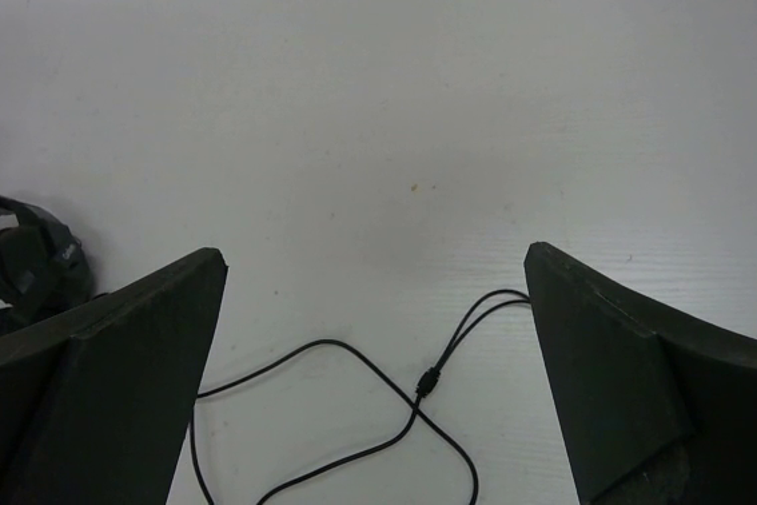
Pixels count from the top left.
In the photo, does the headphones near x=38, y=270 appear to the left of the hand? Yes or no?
yes
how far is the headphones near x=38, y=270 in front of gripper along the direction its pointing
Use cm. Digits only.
13.5
